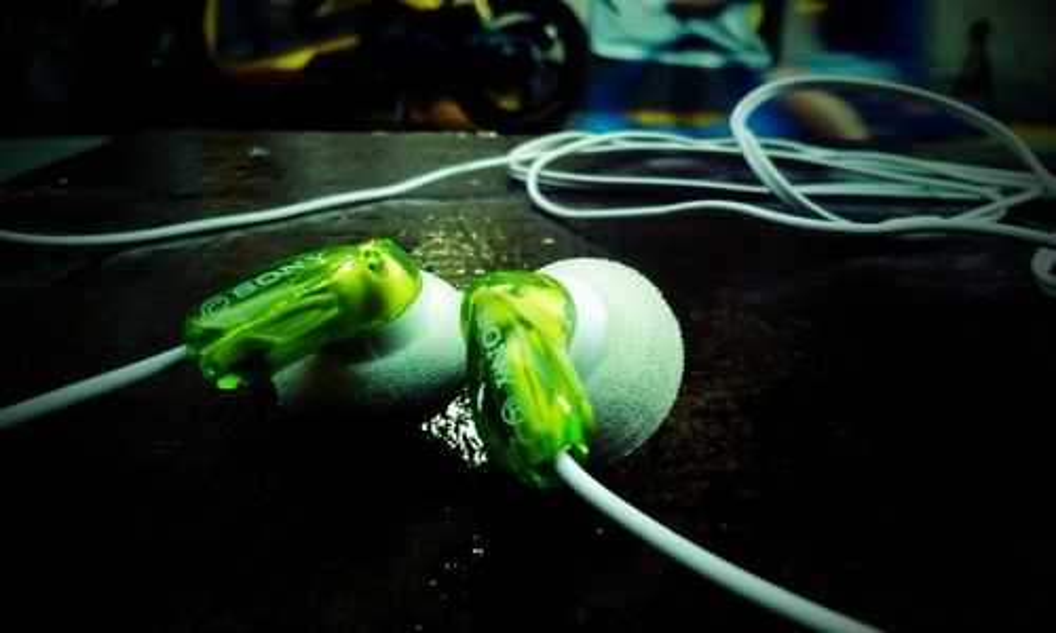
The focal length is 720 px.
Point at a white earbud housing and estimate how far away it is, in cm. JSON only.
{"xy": [621, 351], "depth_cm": 6.6}
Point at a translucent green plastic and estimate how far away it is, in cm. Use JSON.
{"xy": [298, 309], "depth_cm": 6.1}
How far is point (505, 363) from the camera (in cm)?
5.8
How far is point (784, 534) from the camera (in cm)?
6.6
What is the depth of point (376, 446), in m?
0.07
